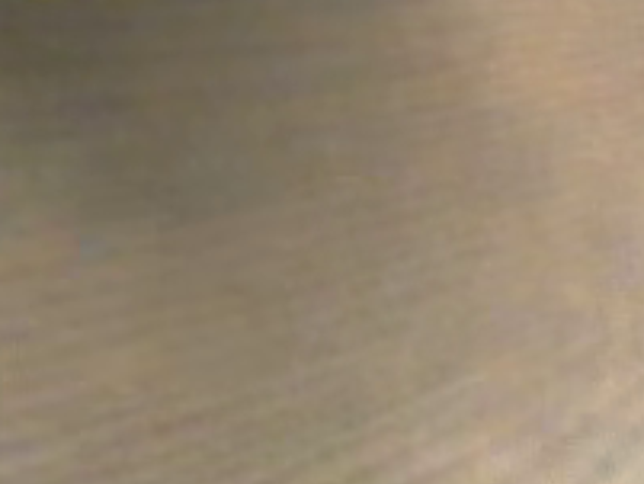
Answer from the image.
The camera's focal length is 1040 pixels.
The distance from the camera to the point at x=139, y=168 comes out to 20.5 cm.
Of the point at x=100, y=315 and the point at x=293, y=350, the lower depth value goes to the point at x=100, y=315.
Seen from the camera, the point at x=405, y=290 lies at a depth of 25.7 cm.
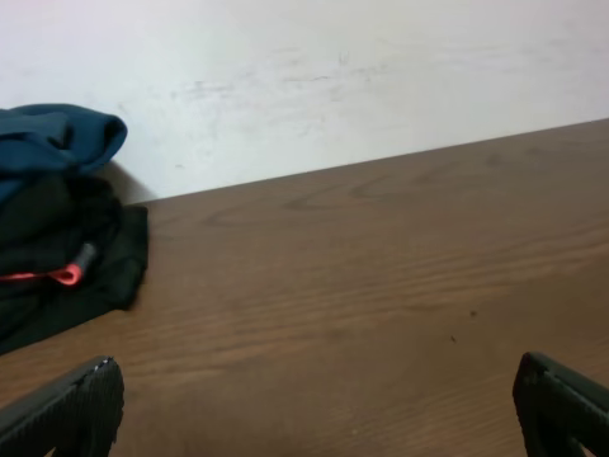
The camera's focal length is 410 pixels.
The distance from the camera to the point at x=317, y=282 comes out to 40.7 cm.
Seen from the camera, the white wall at x=345, y=64 lies at a depth of 59.1 cm.
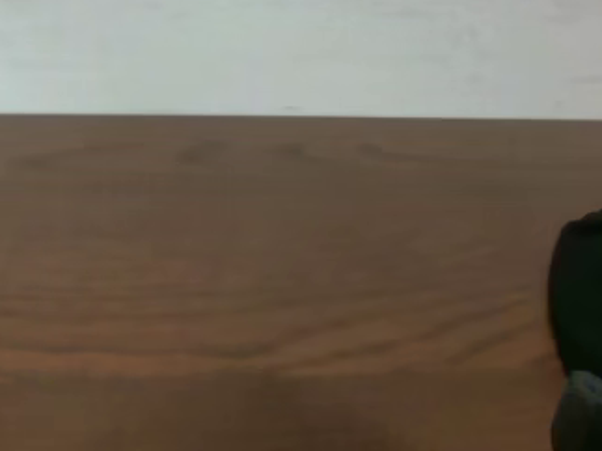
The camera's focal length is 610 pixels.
The distance from the camera to the point at x=416, y=129 comes out to 61.9 cm.
Seen from the camera, the point at x=103, y=287 lies at a depth of 37.3 cm.
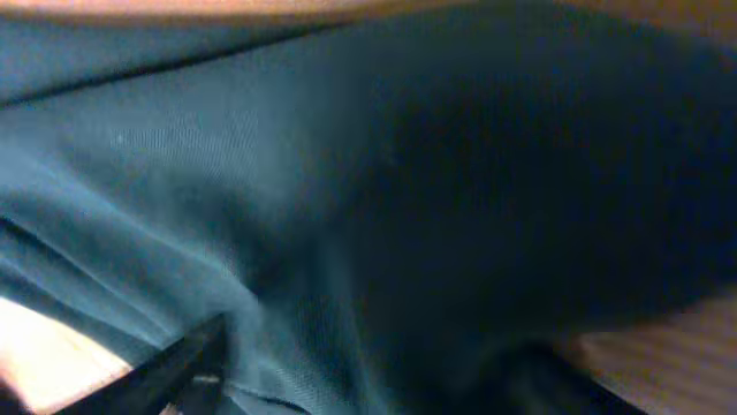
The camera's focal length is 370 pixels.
The distance from the camera to the point at x=30, y=75 comes out to 15.4 cm.
Seen from the camera, the clothes at x=344, y=173 lie at a depth of 9.9 cm.
